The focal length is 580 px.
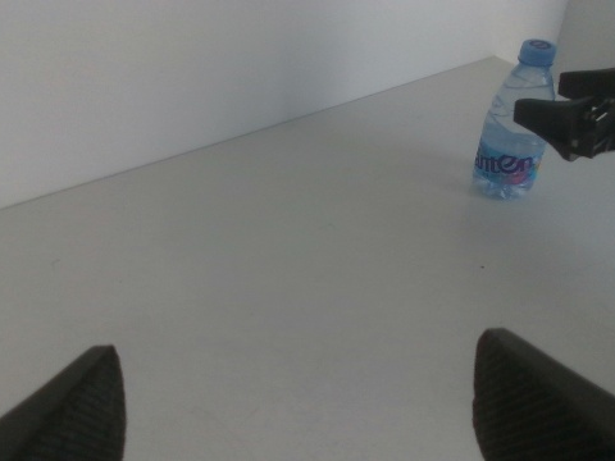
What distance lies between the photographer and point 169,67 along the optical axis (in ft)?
2.105

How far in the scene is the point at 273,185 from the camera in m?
0.664

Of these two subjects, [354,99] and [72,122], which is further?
[354,99]

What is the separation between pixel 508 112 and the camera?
580 millimetres

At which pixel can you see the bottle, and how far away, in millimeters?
[513,128], 583 millimeters

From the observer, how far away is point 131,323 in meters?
0.506

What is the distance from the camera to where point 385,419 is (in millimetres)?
433

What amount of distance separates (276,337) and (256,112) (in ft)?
1.150

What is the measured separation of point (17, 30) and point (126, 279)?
25.4cm

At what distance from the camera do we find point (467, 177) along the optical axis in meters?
0.672

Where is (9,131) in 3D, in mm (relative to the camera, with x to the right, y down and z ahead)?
(-304, -101, 586)

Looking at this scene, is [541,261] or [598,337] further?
[541,261]

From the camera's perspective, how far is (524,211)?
0.623 m

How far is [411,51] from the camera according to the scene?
32.61 inches

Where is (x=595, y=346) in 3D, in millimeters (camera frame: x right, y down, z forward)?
(236, 95, 484)

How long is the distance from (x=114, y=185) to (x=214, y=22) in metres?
0.217

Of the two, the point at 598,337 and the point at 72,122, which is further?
the point at 72,122

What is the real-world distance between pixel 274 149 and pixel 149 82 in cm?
17.0
